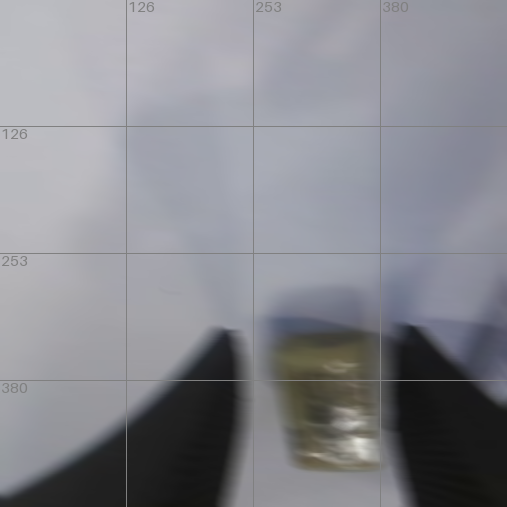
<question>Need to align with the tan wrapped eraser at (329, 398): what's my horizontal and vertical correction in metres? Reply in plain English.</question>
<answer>To center the tan wrapped eraser at (329, 398) on the tool axis, the gripper moves 0.004 m to the right and 0.013 m down.</answer>
